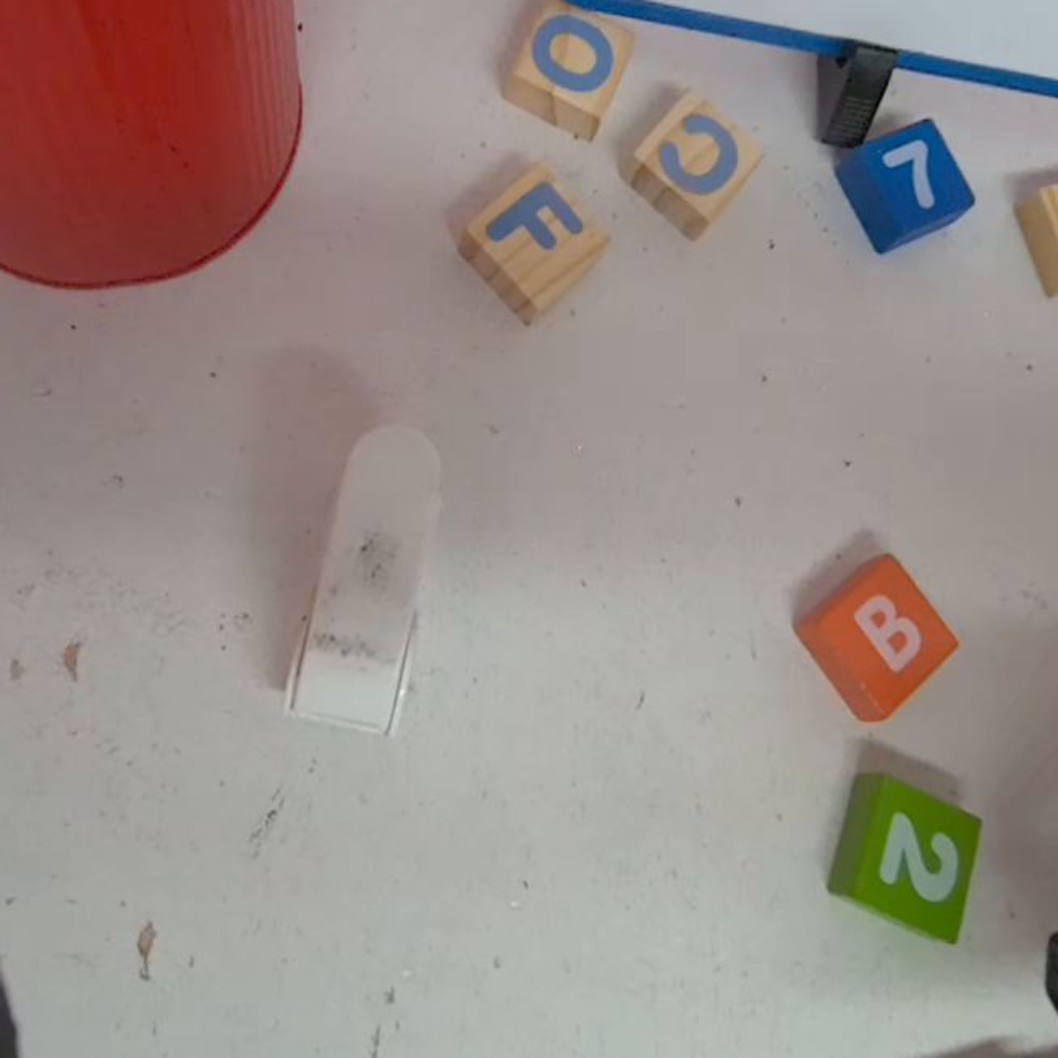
To grasp the block at (903,861), the gripper must open about 0.033 m.
